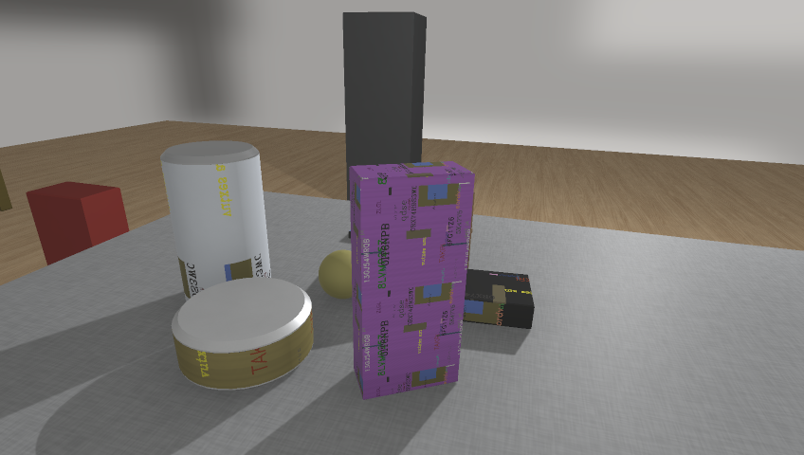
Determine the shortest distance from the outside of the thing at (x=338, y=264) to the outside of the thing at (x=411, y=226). 7.4 centimetres
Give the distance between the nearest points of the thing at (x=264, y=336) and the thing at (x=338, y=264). 3.0 centimetres
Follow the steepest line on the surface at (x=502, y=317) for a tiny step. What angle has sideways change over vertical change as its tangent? 0 deg
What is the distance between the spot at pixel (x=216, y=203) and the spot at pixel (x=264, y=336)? 10.3 centimetres
